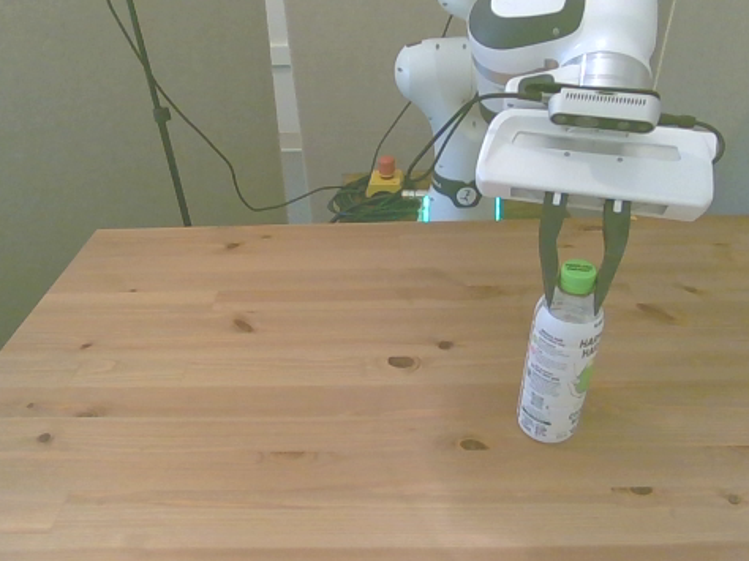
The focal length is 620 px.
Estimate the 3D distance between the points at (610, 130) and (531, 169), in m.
0.075
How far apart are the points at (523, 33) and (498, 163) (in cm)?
12.4
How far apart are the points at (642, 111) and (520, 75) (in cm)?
12.4
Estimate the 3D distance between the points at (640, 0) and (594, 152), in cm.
14.9
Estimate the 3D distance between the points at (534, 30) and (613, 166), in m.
0.145
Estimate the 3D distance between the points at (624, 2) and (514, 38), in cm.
10.1
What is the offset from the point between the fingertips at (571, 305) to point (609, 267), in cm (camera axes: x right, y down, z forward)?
2.9, -3.2, -0.7
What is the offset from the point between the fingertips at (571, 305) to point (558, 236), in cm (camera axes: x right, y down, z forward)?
-0.7, -5.9, 1.0
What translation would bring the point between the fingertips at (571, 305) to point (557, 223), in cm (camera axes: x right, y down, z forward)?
-0.8, -7.0, 1.4
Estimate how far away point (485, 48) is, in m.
0.589
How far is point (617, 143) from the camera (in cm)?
54.4
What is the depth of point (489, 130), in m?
0.565
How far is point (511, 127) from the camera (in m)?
0.565
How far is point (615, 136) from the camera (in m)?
0.544
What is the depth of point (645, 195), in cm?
52.2
